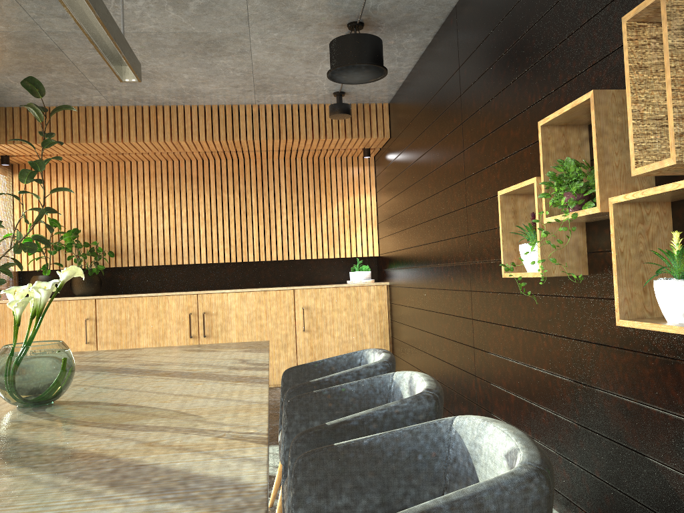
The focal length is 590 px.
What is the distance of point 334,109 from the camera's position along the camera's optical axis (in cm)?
673

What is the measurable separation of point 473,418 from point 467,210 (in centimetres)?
302

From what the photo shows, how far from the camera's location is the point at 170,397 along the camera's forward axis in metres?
2.35

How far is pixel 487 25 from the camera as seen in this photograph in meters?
4.05

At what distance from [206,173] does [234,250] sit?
3.72ft

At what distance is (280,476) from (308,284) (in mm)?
5027

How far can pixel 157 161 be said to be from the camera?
26.5 feet

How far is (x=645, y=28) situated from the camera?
2.14m

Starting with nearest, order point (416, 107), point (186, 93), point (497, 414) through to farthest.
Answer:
1. point (497, 414)
2. point (416, 107)
3. point (186, 93)

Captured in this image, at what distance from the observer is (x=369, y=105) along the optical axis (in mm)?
7382

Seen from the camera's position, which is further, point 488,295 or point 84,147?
point 84,147

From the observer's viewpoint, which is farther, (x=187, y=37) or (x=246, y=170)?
(x=246, y=170)

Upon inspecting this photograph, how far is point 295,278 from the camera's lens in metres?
8.45

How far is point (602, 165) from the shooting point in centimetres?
235

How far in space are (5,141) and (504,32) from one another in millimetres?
5742

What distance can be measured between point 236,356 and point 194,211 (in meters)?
4.93

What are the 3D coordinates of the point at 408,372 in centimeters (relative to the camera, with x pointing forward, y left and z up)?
(266, -30, -52)

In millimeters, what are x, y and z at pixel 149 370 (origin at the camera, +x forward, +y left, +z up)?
(3129, 1014, -602)

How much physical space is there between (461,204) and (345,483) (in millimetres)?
3260

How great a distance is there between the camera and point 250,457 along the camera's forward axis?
4.95 feet

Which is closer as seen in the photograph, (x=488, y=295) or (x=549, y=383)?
(x=549, y=383)

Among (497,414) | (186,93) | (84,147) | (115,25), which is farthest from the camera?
(84,147)

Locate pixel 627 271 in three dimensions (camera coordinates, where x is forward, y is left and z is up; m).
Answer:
(2.26, -1.09, -0.06)
